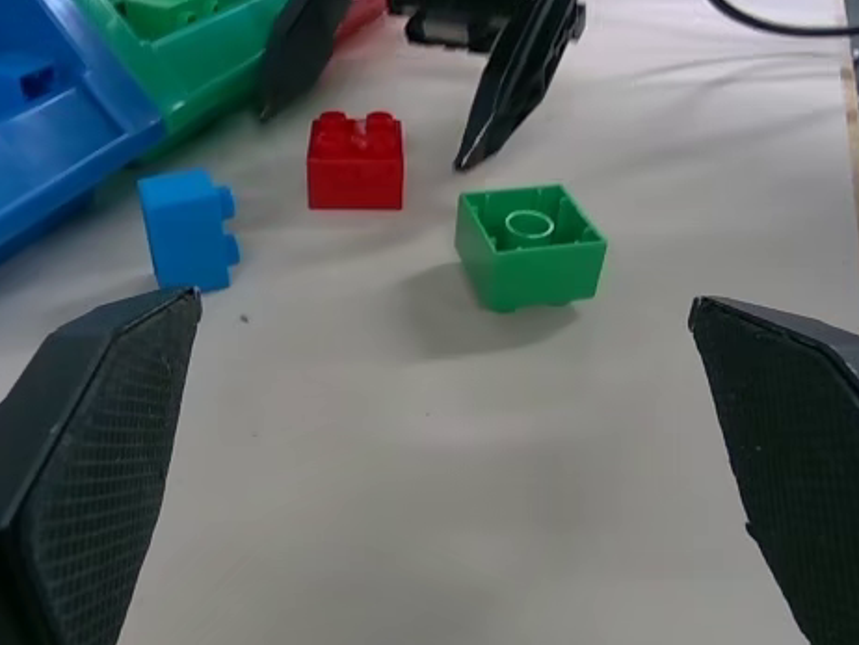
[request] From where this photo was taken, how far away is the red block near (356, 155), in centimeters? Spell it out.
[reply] twenty-four centimetres
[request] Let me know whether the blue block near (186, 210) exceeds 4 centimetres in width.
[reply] no
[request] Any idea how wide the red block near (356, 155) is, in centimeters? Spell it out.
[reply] three centimetres
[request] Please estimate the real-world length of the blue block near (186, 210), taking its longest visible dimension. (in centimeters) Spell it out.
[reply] three centimetres
